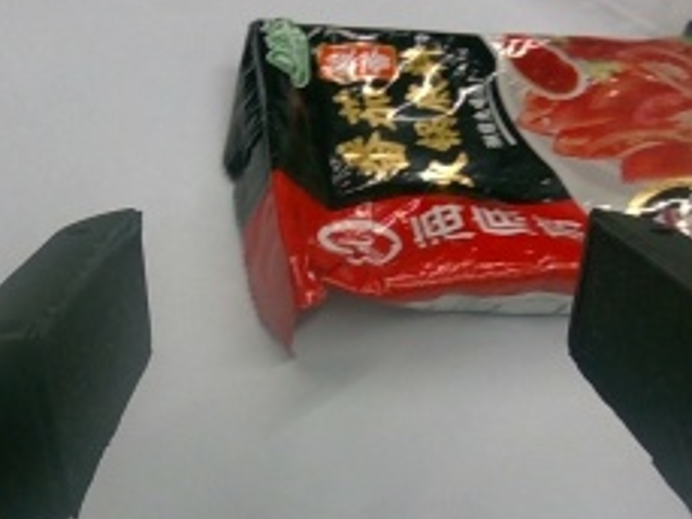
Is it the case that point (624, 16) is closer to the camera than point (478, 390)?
No.
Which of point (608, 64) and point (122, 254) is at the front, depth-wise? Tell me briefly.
Between point (608, 64) and point (122, 254), the one more in the foreground is point (122, 254).
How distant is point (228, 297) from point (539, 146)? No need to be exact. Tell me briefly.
A string stretched from point (539, 146) to point (228, 297) would measure 12 cm.
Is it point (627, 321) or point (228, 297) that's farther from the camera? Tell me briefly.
Of point (627, 321) and point (228, 297), the more distant from the viewpoint is point (228, 297).
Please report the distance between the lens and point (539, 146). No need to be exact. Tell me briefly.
Along the camera's viewing axis, point (539, 146) is 24 cm out.
